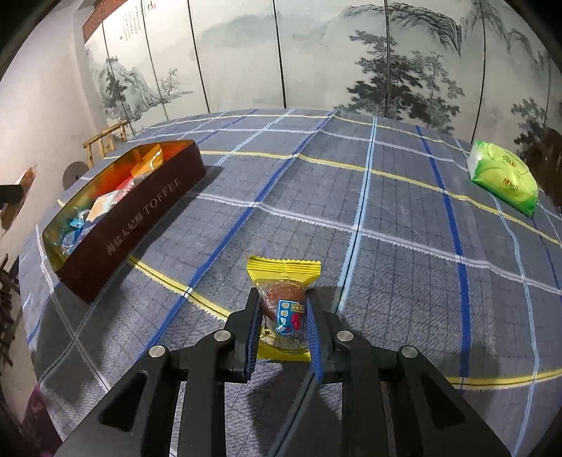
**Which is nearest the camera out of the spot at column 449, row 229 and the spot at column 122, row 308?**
The spot at column 122, row 308

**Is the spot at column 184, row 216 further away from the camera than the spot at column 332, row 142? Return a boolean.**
False

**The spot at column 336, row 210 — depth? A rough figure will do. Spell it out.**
Twenty centimetres

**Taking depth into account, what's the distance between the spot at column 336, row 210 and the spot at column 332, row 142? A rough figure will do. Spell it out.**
Seventeen centimetres

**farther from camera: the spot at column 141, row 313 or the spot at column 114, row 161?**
The spot at column 114, row 161

